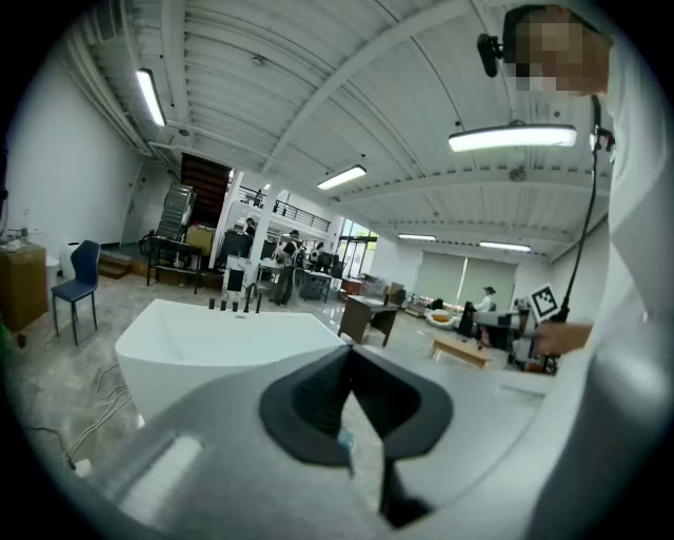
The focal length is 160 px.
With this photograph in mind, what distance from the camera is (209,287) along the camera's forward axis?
3.483 metres

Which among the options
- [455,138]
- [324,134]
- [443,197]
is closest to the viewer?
[455,138]

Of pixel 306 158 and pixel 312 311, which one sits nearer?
pixel 306 158

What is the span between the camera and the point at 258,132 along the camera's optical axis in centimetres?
234.9

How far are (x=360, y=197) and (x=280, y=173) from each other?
2461 millimetres

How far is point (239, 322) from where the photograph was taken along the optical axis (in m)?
1.434

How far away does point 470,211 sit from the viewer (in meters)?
3.333

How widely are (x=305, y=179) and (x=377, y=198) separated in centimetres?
218.5

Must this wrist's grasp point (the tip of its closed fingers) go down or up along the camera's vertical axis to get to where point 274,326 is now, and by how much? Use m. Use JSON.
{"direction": "down", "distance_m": 0.567}

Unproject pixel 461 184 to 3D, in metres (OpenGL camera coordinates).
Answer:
(2.073, 1.469, -2.184)

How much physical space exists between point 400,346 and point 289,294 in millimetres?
3146

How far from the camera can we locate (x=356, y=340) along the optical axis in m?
2.640

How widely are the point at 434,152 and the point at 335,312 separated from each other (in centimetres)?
454.8

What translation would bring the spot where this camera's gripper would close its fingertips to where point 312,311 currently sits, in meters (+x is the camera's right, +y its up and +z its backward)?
(-0.839, -1.145, -4.191)

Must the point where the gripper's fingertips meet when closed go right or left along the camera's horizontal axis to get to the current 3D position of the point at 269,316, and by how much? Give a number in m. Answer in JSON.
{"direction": "left", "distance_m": 0.867}

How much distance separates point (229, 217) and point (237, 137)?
3.353 meters

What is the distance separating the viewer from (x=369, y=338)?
345.4 cm

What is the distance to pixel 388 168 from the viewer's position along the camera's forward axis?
9.443 feet

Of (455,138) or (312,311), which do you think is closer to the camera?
(455,138)

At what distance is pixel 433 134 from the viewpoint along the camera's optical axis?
5.533ft

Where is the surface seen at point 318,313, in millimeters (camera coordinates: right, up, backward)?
(-652, -1250, -4284)

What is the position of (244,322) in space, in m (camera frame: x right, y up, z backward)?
(-1.014, -0.559, -1.464)

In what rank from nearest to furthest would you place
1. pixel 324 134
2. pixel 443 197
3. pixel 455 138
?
pixel 455 138 → pixel 324 134 → pixel 443 197

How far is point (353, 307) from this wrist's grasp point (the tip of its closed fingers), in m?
2.834

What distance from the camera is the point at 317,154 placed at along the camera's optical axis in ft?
9.567

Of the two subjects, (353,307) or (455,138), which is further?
(353,307)

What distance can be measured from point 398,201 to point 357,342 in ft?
12.685
